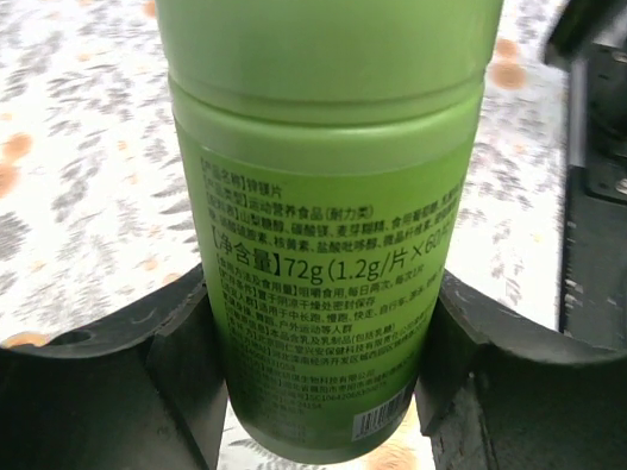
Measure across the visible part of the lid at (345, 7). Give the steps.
Actual size: about 4.3 cm
Opposite edges: (157, 7), (500, 7)
Size in pixels = 500 - 157 = 343 px
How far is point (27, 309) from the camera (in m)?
0.379
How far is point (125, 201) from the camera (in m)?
0.426
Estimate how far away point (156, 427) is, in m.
0.073
